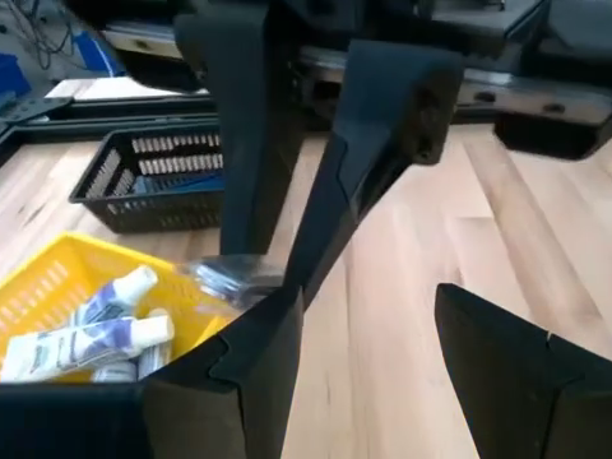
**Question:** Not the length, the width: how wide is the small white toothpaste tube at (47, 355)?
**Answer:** 2.4 cm

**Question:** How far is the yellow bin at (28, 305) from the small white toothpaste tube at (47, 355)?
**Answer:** 5.4 cm

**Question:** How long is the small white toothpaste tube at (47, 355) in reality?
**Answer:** 10.0 cm

